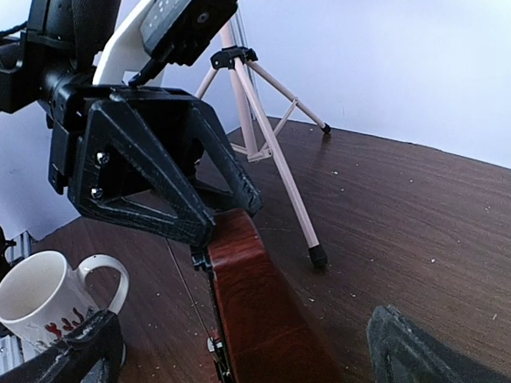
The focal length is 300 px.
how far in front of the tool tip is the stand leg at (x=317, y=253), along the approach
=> 21.0 centimetres
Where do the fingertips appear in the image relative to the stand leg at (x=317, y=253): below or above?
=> Below
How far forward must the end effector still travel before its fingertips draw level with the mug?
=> 12.0 centimetres
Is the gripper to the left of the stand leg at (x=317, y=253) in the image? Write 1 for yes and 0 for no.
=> 1
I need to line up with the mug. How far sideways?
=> Left 20.5 centimetres
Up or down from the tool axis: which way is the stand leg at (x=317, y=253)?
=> Down
